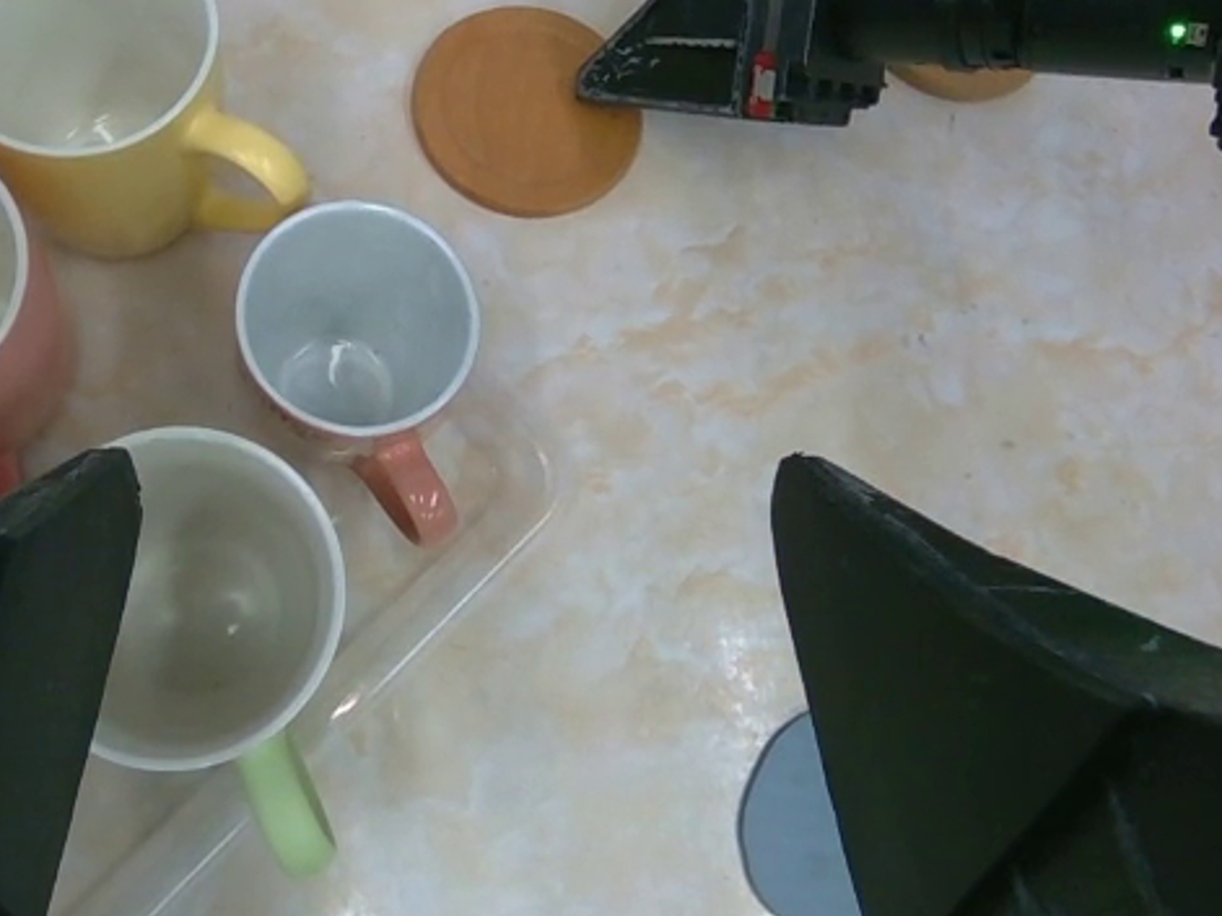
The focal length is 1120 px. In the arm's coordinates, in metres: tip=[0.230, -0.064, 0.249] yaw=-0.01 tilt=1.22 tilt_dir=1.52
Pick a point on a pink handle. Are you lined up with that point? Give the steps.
Pink handle: at (408, 489)
Where the gripper would land if it went straight down: (354, 641)
Error right in the image ≈ 0.011 m
Error up in the image ≈ 0.036 m
Image right, in the arm's axes = (cos(yaw), sin(yaw)) = (cos(-0.01), sin(-0.01)) = (1.000, -0.010)
Image up, in the arm's axes = (-sin(yaw), cos(yaw)) = (0.010, 1.000)
Move = error right × image right + error up × image up = 0.011 × (1.000, -0.010) + 0.036 × (0.010, 1.000) = (0.011, 0.036) m
Goal = tip + move = (0.230, -0.064) + (0.011, 0.036) = (0.241, -0.028) m
Length of the move = √(0.011² + 0.036²) = 0.038 m
Lined up (within 0.02 m)? 0.038 ≥ 0.02, so no
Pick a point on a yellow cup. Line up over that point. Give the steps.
Yellow cup: at (73, 27)
Where the gripper would land if it went straight down: (354, 641)
Error right in the image ≈ -0.102 m
Error up in the image ≈ 0.188 m
Image right, in the arm's axes = (cos(yaw), sin(yaw)) = (cos(-0.01), sin(-0.01)) = (1.000, -0.010)
Image up, in the arm's axes = (-sin(yaw), cos(yaw)) = (0.010, 1.000)
Move = error right × image right + error up × image up = -0.102 × (1.000, -0.010) + 0.188 × (0.010, 1.000) = (-0.100, 0.189) m
Goal = tip + move = (0.230, -0.064) + (-0.100, 0.189) = (0.130, 0.125) m
Length of the move = √((-0.100)² + 0.189²) = 0.214 m
Lined up before the move (within 0.02 m)? 0.214 ≥ 0.02, so no
